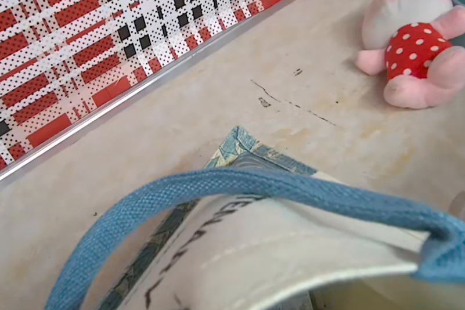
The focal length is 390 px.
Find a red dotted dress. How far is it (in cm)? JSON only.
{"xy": [415, 45], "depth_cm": 47.4}
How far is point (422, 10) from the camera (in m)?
0.495
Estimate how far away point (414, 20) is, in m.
0.499
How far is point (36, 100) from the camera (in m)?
0.591
